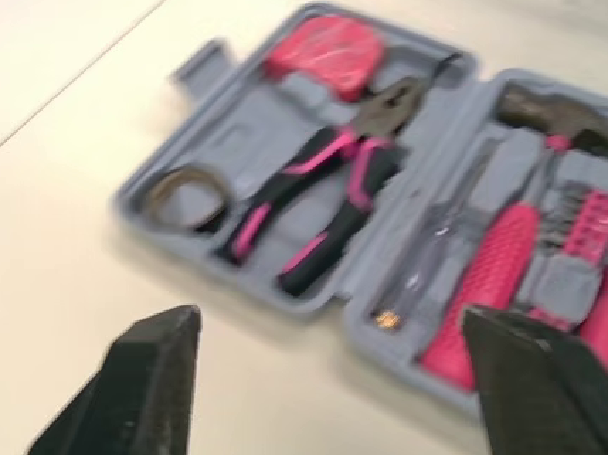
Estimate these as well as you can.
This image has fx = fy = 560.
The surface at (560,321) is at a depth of 23.4 cm.
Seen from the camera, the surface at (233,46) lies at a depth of 36.6 cm.
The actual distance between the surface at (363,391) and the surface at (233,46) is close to 24.0 cm.
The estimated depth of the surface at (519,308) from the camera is 24.2 cm.
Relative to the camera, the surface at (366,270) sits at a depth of 24.6 cm.
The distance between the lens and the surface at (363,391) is 22.9 cm.
